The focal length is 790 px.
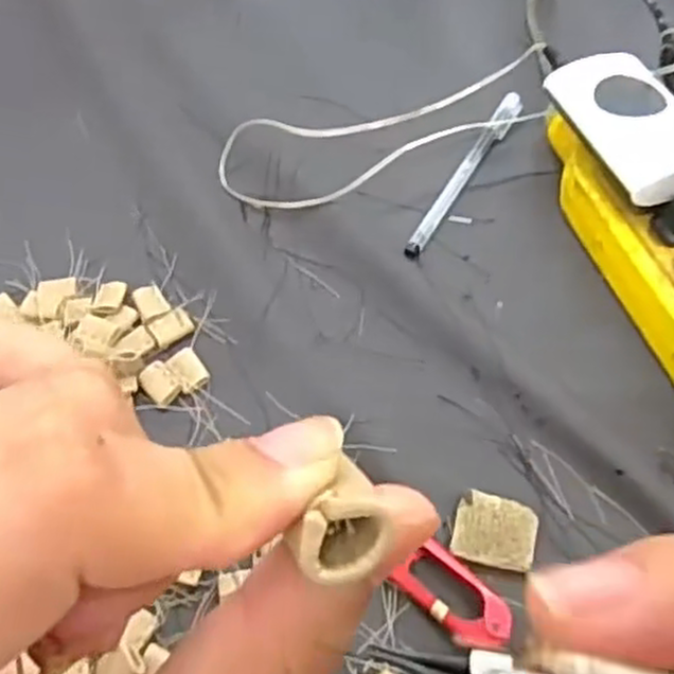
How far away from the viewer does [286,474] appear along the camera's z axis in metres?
0.102

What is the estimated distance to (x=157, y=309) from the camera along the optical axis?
39.8 centimetres

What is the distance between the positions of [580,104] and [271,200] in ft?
0.559

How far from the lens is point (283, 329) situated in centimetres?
39.0

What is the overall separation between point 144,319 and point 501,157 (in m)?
0.223

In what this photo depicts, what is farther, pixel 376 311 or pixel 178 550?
pixel 376 311

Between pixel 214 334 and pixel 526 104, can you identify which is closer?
pixel 214 334

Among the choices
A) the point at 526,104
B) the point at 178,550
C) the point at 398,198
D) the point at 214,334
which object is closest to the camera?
the point at 178,550

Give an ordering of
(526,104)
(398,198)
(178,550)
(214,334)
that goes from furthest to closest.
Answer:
(526,104) → (398,198) → (214,334) → (178,550)

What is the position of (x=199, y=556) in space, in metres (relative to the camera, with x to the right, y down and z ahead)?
(-0.016, 0.025, 0.094)

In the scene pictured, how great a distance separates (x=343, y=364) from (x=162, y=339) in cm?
9.0

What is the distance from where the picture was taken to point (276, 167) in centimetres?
44.5

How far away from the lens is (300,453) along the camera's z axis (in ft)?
0.347

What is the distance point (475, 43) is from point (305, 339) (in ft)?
0.808

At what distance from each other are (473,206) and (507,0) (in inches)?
7.12

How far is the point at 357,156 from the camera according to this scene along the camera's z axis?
1.468 feet

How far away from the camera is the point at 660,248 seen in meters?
0.380

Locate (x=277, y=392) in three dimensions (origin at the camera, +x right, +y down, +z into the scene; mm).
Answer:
(-29, 25, 375)

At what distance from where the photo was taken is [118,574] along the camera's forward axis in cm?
8.8

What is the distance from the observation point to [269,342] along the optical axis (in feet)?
1.267

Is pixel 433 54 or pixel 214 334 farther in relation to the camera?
pixel 433 54

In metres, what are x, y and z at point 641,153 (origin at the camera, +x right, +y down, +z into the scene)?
(0.143, -0.087, 0.376)

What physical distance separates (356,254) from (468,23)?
8.13 inches
